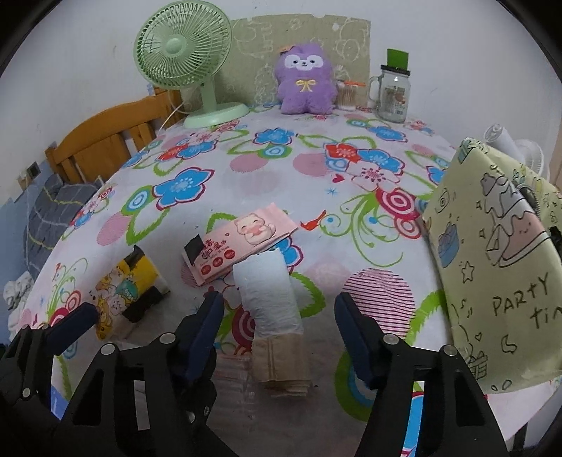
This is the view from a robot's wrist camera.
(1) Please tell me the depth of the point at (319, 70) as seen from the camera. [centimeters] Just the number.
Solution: 37.4
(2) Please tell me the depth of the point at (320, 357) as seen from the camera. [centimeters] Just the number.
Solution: 11.4
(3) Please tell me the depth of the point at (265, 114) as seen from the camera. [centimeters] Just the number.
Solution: 44.7
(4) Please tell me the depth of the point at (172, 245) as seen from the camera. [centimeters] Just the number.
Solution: 18.3
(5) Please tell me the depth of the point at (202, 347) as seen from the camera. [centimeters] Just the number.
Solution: 7.4
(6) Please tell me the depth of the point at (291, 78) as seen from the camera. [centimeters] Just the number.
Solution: 38.8
